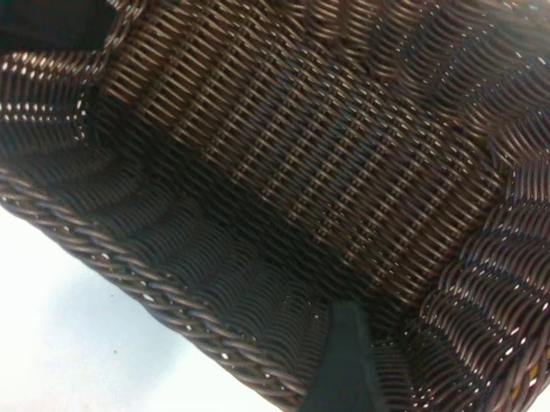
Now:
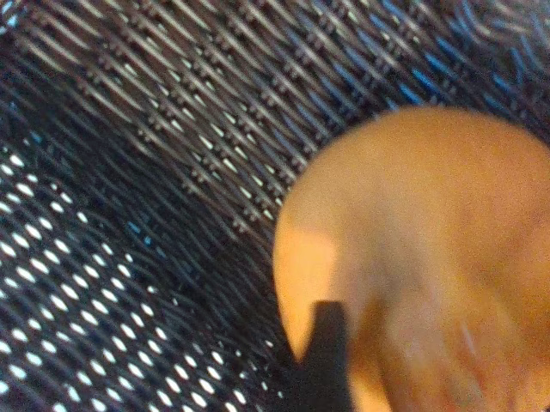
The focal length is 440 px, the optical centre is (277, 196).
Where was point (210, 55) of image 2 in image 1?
[210, 83]
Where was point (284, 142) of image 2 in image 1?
[256, 125]
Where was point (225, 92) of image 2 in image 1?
[220, 102]
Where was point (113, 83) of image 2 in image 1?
[158, 105]
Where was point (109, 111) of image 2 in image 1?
[157, 121]
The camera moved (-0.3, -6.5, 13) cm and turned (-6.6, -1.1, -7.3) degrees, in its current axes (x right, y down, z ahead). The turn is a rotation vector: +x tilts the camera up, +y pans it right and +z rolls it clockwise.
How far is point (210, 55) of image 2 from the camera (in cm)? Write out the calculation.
Same point in image 1: (210, 83)
Lens distortion: small
Without the rotation = (210, 83) rotated by (6.6, 1.1, 7.3) degrees = (235, 20)
Disparity in y = 20 − 55 = -35 px
Pixels from centre = 20 − 196 = -176 px
Depth = (focal length × move down − pixels from centre × move ahead) ÷ disparity = (440 × (-6.5) − (-176) × 13) ÷ (-35) = (-2860 − (-2288)) ÷ (-35) = -572 ÷ (-35) = 16.3 cm
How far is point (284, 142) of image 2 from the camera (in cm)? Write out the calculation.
Same point in image 1: (256, 125)
Lens distortion: small
Without the rotation = (256, 125) rotated by (6.6, 1.1, 7.3) degrees = (277, 70)
Disparity in y = 70 − 142 = -72 px
Pixels from centre = 70 − 196 = -126 px
Depth = (focal length × move down − pixels from centre × move ahead) ÷ disparity = (440 × (-6.5) − (-126) × 13) ÷ (-72) = (-2860 − (-1638)) ÷ (-72) = -1222 ÷ (-72) = 17.0 cm
